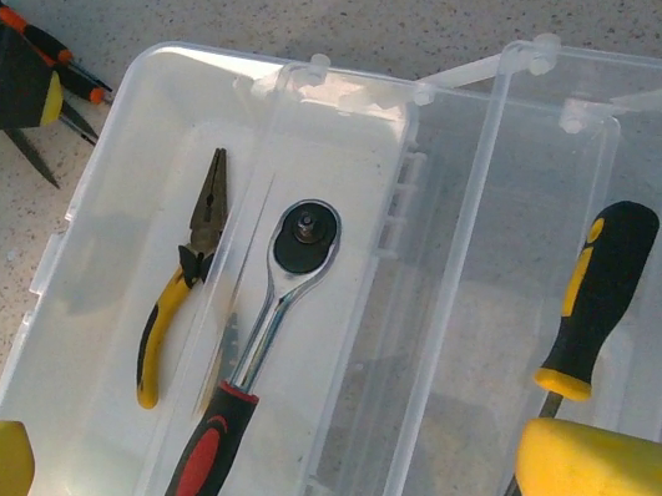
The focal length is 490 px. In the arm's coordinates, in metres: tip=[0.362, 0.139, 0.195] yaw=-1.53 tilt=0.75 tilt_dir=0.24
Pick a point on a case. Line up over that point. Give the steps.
Case: at (95, 228)
Going straight down, the gripper lands at: (334, 416)
Gap right in the picture ≈ -0.119 m
Gap up in the picture ≈ 0.099 m
Picture right, in the arm's axes = (cos(yaw), sin(yaw)) = (cos(-1.53), sin(-1.53)) = (0.041, -0.999)
Picture up, in the arm's axes = (-sin(yaw), cos(yaw)) = (0.999, 0.041)
Move = gap right × picture right + gap up × picture up = -0.119 × (0.041, -0.999) + 0.099 × (0.999, 0.041) = (0.094, 0.123) m
New position = tip + move = (0.362, 0.139) + (0.094, 0.123) = (0.456, 0.262) m
Distance to move = √(0.094² + 0.123²) = 0.155 m
Lined up before the move (within 0.02 m)? 0.155 ≥ 0.02, so no
